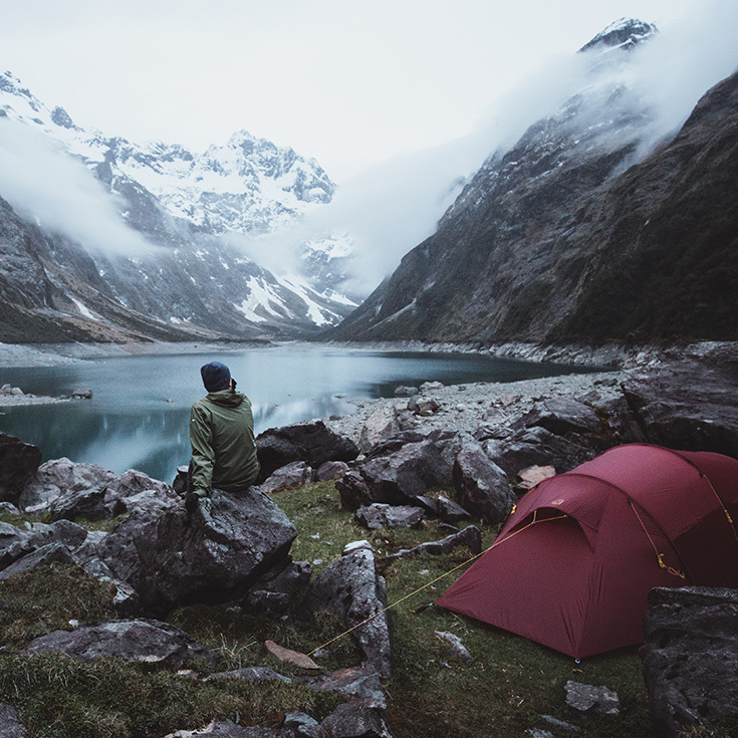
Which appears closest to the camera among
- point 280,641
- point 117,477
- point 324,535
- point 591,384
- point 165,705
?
point 165,705

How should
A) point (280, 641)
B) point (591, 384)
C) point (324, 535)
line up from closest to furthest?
point (280, 641) → point (324, 535) → point (591, 384)

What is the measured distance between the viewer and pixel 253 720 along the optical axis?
3.63 metres

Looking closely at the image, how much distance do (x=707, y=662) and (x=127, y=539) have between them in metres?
7.74

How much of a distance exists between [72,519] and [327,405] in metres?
33.4

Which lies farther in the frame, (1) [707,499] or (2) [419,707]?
(1) [707,499]

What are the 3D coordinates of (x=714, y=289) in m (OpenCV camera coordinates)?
(39.09, -8.98, 53.28)

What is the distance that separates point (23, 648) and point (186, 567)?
1845 mm

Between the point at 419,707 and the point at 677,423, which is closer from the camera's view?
the point at 419,707

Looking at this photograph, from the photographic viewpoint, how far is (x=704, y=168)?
237 ft

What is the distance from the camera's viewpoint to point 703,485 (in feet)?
24.7

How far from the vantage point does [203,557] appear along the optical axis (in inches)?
237

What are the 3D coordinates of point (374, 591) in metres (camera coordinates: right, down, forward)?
(0.07, 3.00, 6.34)

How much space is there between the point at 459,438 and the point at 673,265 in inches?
2647

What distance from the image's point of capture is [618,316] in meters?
73.2

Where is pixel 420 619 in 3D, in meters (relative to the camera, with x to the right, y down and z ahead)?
(0.75, 3.67, 6.91)

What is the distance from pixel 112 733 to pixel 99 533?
23.4ft

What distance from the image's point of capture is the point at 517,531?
7.65m

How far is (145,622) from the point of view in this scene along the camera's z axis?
5.05 m

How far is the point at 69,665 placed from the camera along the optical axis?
377 cm

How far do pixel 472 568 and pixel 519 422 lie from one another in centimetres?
961

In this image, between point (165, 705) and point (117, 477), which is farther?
point (117, 477)

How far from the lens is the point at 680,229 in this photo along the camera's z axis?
66750 millimetres
